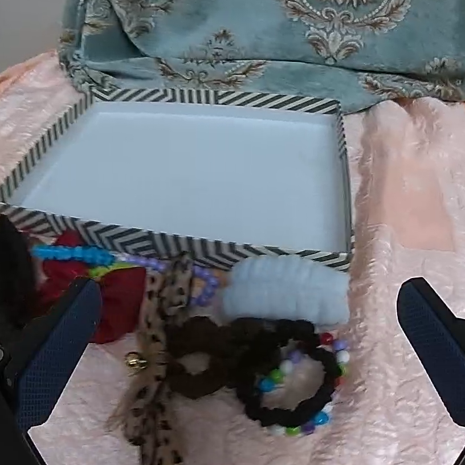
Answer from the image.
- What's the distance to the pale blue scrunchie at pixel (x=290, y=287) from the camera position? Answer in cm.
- Maybe 21.5 centimetres.
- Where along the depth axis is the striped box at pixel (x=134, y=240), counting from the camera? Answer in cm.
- 26.0 centimetres or so.
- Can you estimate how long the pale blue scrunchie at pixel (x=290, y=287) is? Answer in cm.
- Roughly 7.9 centimetres.
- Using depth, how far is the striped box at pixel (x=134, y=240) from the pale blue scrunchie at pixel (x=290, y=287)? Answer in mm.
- Approximately 124 millimetres.
